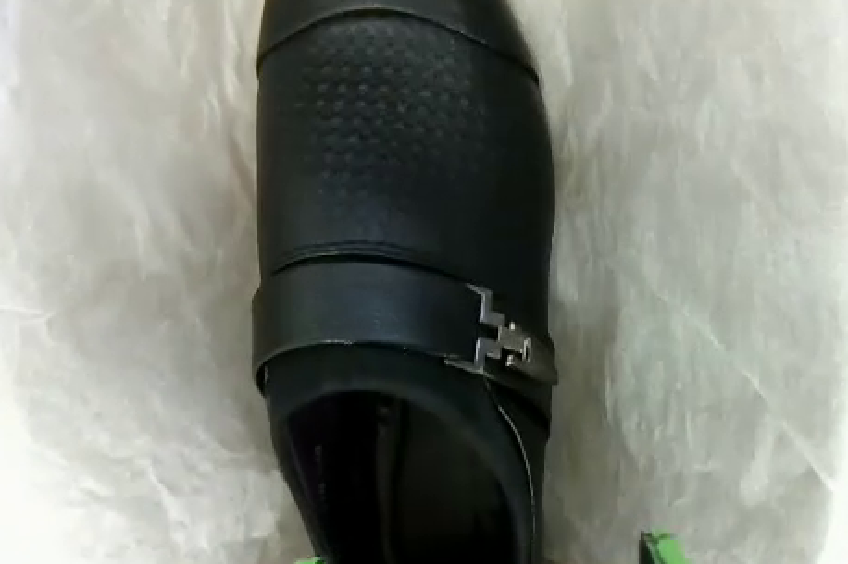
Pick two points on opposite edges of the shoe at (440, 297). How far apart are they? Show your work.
Actual size ≈ 8.5 cm
Edge pixels: (256, 297), (547, 297)
Size in the image = 547 − 256 = 291 px
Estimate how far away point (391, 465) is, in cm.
20.1
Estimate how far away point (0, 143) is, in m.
0.137
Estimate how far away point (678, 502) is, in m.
0.191
